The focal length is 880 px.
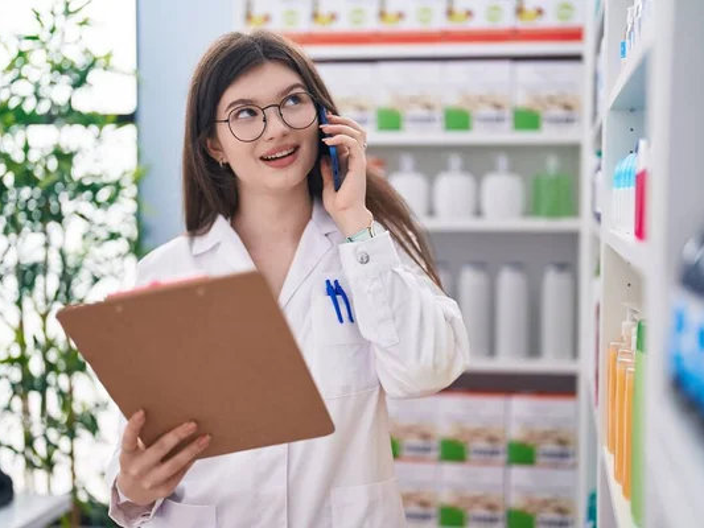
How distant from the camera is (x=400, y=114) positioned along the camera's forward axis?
3.24 meters

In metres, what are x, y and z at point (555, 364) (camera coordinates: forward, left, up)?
(3.20, -0.73, -0.36)

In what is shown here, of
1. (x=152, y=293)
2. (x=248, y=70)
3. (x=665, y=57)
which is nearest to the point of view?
(x=665, y=57)

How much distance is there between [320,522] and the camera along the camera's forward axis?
1.69 metres

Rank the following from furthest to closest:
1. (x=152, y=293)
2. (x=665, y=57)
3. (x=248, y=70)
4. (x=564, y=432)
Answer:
(x=564, y=432)
(x=248, y=70)
(x=152, y=293)
(x=665, y=57)

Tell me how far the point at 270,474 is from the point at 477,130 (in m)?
1.87

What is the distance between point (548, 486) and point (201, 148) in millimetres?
2001

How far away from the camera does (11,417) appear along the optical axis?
3804 millimetres

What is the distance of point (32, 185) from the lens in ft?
10.2

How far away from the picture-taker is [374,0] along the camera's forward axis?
3.21 meters

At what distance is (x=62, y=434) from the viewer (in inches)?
128

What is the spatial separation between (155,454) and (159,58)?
290 centimetres

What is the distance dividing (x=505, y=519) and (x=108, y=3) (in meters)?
2.79

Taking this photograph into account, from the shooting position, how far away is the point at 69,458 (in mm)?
3463

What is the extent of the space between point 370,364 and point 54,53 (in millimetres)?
2047

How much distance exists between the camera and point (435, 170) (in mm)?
3559

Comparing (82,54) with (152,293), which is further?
(82,54)

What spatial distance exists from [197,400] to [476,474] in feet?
7.02

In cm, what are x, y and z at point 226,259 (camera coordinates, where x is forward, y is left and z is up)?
(177, 25, 1)

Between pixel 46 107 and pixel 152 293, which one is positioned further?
pixel 46 107

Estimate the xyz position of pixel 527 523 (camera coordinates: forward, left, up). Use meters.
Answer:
(3.18, -0.63, -0.93)

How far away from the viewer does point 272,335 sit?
1.18 m

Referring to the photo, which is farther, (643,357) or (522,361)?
(522,361)
